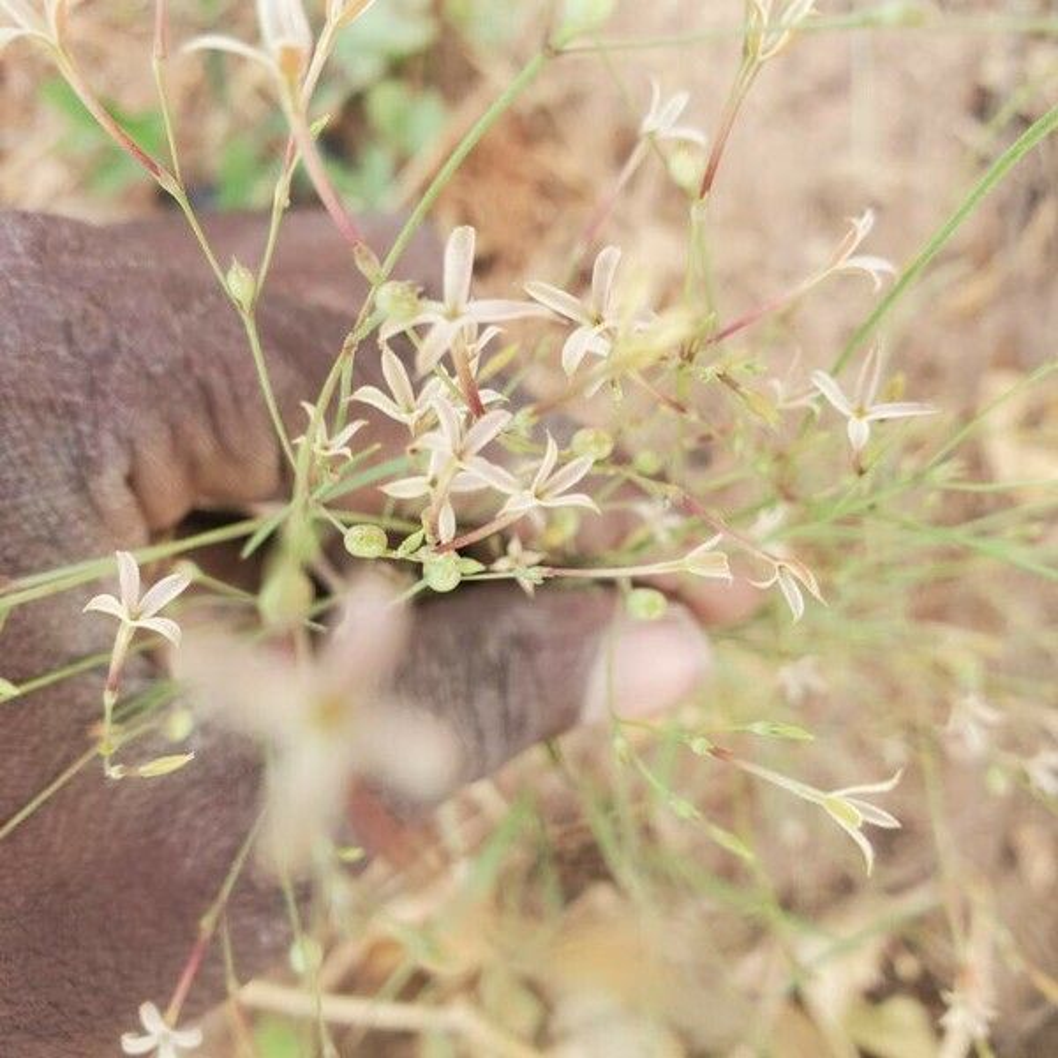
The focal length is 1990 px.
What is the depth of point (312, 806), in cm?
30.3
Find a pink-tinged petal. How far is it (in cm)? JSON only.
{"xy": [228, 46], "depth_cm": 19.9}
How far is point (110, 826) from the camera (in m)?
0.32
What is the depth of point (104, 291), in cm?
30.8
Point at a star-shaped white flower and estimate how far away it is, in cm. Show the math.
Pixel: (455, 304)
Edge pixels: (417, 367), (476, 235)
Apparent size = sqrt((476 - 417)^2 + (367 - 235)^2) = 145 px
Real size ≈ 1.6 cm
Depth = focal length * real size / apparent size = 1990 * 1.6 / 145 = 22.0 cm
